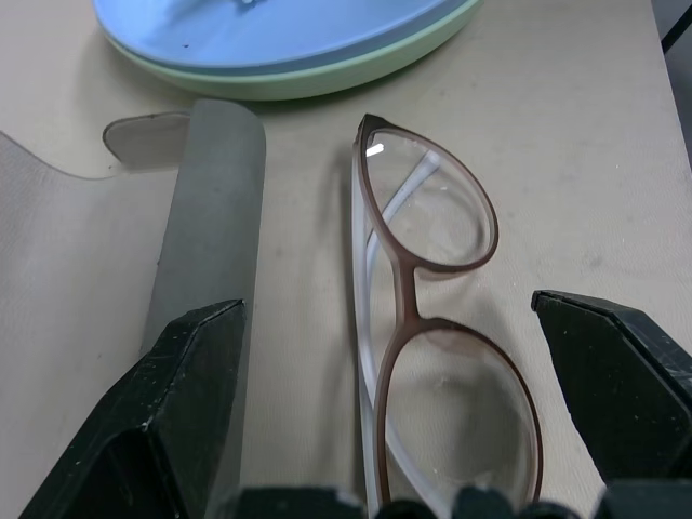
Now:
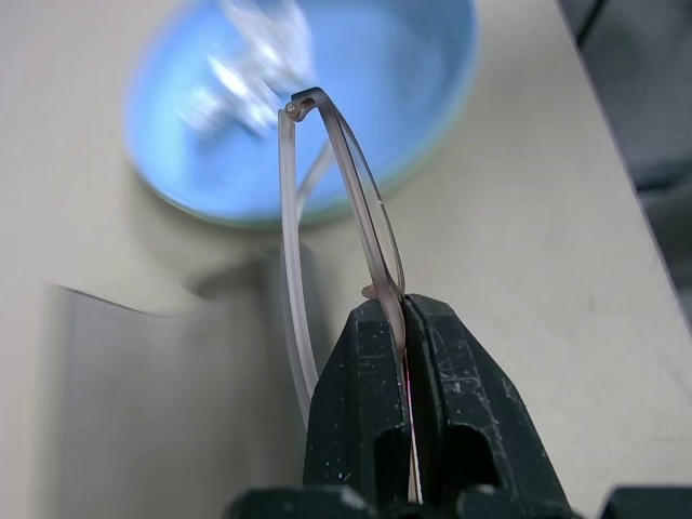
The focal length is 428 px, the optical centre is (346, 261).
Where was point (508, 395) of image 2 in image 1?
on the gripper
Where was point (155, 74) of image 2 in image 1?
out of view
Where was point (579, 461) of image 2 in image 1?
[572, 459]
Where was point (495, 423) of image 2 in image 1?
on the gripper
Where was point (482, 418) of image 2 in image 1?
on the gripper
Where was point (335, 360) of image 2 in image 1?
on the gripper
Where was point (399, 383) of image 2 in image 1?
on the gripper
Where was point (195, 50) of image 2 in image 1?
out of view
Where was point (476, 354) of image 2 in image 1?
on the gripper
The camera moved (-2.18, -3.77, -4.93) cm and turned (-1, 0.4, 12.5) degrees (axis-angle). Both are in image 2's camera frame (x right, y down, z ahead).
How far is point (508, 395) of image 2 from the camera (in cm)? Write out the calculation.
Match in image 1: it moves with the camera, so can't triangulate
Depth ≈ 6.6 cm
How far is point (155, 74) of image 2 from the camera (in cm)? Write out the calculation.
Match in image 1: out of view, so can't triangulate
Depth ≈ 23.0 cm
